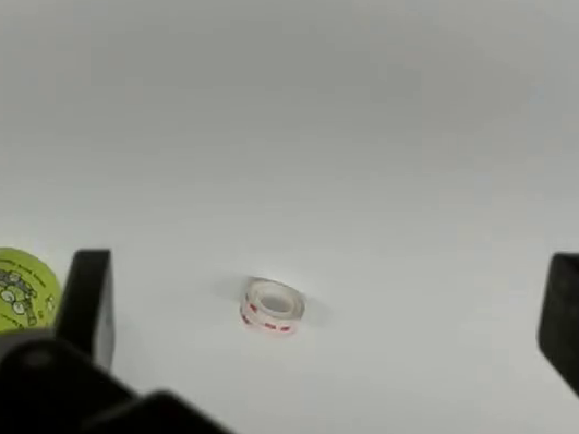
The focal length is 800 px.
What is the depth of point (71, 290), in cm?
13.9
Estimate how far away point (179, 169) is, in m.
0.56
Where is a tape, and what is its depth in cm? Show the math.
Location: (272, 303)
Edge pixels: (243, 298), (301, 317)
Apparent size = √((301 − 243)² + (317 − 298)²) = 61 px
True size ≈ 4.7 cm
Depth = focal length × true size / apparent size = 800 × 4.7 / 61 = 61.6 cm
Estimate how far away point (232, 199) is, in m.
0.57
